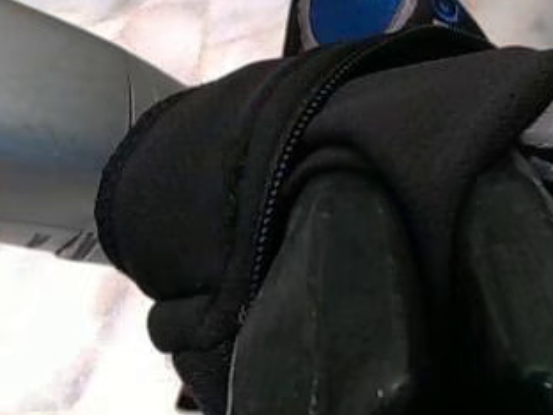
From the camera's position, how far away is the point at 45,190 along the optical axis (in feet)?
0.904

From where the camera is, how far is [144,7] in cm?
110.4

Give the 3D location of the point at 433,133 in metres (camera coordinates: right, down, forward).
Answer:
(0.016, -0.007, 0.071)

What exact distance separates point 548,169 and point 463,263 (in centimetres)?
3.0

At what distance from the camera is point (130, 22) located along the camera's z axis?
3.616ft

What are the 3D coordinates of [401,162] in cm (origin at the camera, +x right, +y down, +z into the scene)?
(1.2, -0.4, 6.9)

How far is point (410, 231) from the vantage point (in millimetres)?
65

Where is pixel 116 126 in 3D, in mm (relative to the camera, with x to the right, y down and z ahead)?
(-60, -31, 274)

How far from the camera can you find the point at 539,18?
876 mm

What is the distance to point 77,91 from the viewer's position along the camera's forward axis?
0.886ft

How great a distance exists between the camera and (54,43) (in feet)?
0.900

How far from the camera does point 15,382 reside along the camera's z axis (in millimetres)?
965

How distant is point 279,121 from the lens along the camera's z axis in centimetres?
8.9
